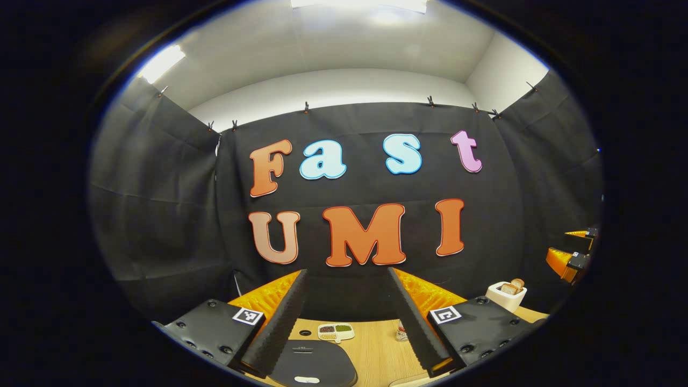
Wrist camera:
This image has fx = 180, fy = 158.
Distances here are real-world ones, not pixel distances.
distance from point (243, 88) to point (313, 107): 37.9 inches
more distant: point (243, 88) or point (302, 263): point (243, 88)
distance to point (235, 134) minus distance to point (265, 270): 7.9 inches
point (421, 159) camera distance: 29.1 inches
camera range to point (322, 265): 28.9 inches
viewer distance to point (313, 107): 42.0 inches
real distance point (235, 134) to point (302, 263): 43.6 inches
